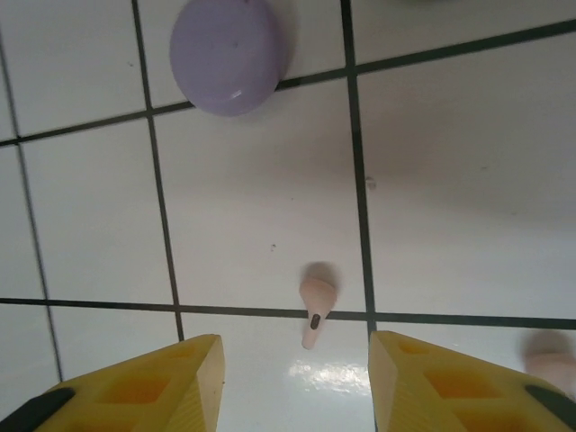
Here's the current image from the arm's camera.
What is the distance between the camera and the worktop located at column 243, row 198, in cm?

16.3cm

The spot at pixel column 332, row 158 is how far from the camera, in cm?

14.6cm

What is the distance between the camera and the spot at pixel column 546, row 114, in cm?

11.8cm

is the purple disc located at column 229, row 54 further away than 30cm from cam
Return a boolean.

false

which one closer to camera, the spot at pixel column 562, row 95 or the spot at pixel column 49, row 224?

the spot at pixel column 562, row 95

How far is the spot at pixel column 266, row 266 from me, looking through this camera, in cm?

16.3cm

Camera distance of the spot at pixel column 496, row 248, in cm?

12.9cm

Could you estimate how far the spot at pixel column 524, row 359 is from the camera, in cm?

13.0cm

